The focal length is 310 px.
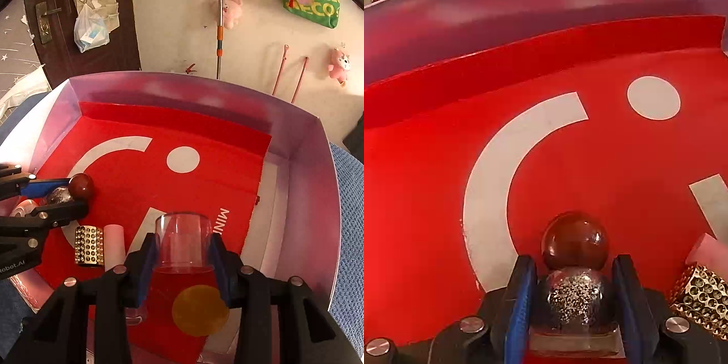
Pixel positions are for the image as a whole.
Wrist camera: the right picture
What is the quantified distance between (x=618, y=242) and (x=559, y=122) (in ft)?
0.227

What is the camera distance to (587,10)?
0.154 metres

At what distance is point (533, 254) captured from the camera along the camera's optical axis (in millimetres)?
131

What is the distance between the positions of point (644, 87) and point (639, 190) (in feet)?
0.219

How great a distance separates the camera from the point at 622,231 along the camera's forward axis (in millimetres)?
136

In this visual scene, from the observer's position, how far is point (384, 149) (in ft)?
0.505

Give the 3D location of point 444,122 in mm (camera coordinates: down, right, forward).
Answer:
(-32, -54, 161)

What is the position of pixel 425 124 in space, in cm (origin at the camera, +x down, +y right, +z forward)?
(-3.1, -6.5, 16.0)

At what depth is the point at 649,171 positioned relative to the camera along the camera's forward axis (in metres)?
0.150

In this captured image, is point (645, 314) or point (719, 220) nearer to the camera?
point (645, 314)

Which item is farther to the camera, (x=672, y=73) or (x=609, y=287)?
(x=672, y=73)

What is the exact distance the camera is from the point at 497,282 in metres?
0.126

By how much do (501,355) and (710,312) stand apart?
0.249 ft

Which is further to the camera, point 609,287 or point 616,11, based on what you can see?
point 616,11

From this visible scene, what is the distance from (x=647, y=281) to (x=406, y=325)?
10.5 cm

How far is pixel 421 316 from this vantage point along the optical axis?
118 millimetres

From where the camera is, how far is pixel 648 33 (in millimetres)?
170
